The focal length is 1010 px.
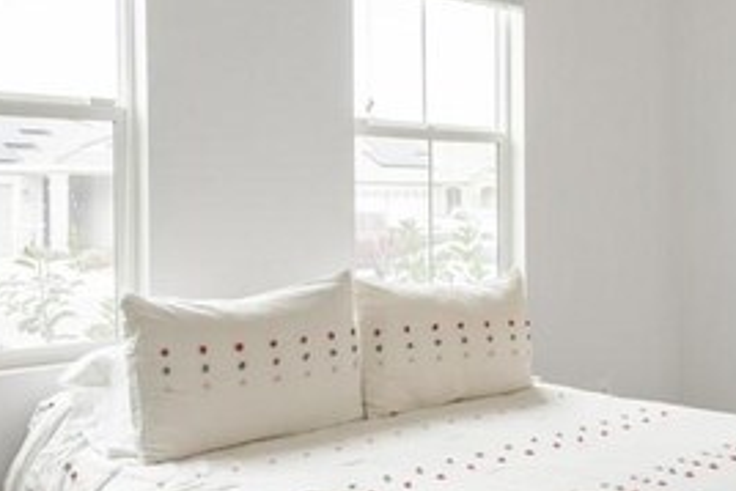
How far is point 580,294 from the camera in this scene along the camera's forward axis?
420cm

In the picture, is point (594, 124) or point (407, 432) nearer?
point (407, 432)

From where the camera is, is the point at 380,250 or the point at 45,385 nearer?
the point at 45,385

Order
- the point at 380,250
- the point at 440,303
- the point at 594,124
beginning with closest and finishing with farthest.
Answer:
the point at 440,303
the point at 380,250
the point at 594,124

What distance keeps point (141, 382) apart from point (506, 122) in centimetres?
200

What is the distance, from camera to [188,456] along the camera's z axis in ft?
8.16

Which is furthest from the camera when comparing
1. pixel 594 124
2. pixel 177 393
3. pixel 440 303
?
pixel 594 124

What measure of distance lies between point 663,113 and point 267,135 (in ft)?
7.04

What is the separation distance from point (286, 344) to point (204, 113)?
0.82 m

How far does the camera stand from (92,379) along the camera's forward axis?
284 cm

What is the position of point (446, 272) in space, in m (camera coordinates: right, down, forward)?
(0.30, 0.10, 3.80)

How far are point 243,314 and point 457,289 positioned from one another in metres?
0.73

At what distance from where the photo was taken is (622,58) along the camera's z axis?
4.36 metres

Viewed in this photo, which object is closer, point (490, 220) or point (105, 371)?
point (105, 371)

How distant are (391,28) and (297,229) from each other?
851 millimetres

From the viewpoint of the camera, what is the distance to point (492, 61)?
3.99 m

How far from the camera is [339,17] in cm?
341

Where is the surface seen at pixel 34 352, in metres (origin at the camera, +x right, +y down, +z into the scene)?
(-0.87, 0.29, 2.93)

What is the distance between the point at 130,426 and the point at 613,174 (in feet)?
8.17

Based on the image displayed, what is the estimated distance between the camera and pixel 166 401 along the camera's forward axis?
8.23ft

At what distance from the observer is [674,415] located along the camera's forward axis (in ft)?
8.65

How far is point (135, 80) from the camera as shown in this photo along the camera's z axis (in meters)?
3.05

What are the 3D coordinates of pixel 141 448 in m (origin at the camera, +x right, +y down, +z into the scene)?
(-0.51, 0.47, 2.49)
